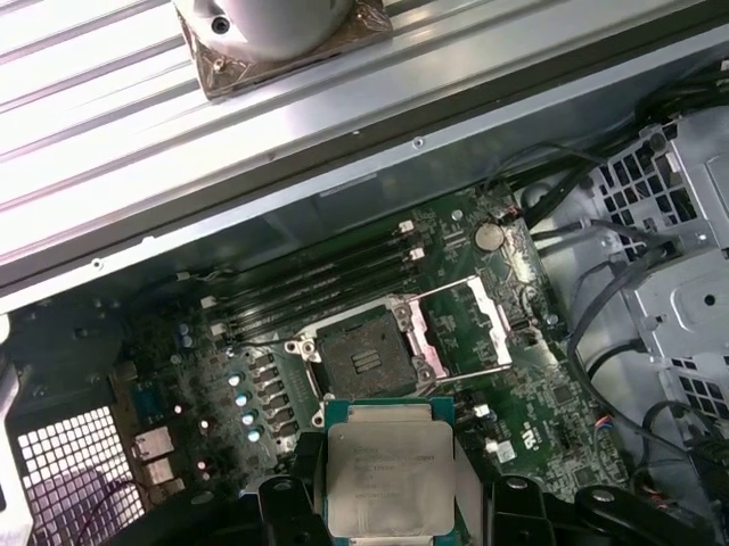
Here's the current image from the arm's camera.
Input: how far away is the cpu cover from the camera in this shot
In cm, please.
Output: It's 32.3 centimetres away.
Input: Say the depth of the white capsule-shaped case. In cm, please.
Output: I don't see a white capsule-shaped case.
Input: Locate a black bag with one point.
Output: I don't see a black bag.
